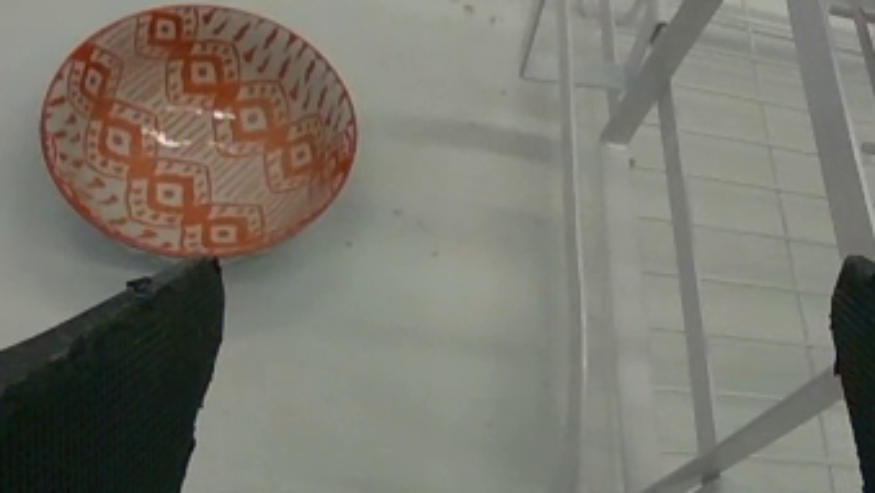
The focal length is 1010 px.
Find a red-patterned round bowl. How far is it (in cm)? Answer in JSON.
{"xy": [197, 127], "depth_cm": 43.7}
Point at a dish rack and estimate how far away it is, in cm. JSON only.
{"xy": [747, 140], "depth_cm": 55.2}
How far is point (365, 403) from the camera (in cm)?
41.0
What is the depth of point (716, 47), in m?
0.584
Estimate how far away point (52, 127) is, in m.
0.376
